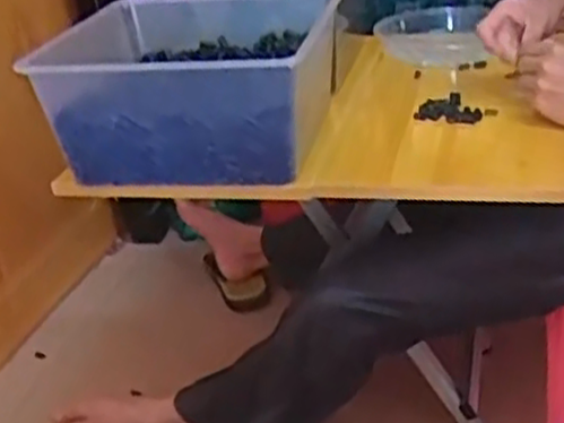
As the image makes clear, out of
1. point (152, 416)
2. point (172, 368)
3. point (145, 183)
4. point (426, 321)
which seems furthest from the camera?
point (172, 368)

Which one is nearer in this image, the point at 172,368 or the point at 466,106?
the point at 466,106

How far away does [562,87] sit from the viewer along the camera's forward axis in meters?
0.929

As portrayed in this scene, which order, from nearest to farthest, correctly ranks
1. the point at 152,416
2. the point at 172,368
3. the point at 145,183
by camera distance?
the point at 145,183
the point at 152,416
the point at 172,368

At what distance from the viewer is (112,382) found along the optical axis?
5.151 ft

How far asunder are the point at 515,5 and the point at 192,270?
2.794 feet

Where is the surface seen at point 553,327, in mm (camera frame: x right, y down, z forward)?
(414, 177, 1243)

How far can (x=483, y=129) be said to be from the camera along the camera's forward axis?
1005mm

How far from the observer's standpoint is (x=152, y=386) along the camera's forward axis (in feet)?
5.152

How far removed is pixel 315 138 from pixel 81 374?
27.84 inches

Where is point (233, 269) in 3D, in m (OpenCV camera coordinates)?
(-0.094, 0.113, 1.643)

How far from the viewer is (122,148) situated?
0.904m

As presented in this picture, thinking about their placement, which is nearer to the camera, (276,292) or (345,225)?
(345,225)

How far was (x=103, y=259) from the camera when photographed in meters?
1.868

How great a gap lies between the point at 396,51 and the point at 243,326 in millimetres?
600

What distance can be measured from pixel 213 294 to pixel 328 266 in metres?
0.723

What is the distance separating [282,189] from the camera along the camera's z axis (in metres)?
0.883

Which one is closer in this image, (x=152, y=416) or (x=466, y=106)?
(x=466, y=106)

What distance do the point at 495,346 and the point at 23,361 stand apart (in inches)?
33.53

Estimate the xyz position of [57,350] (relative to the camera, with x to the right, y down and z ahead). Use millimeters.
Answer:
(-408, 253, 1570)

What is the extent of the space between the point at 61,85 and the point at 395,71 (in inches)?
19.32

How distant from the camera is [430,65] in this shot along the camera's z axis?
125.0 centimetres

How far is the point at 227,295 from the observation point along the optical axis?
5.415ft
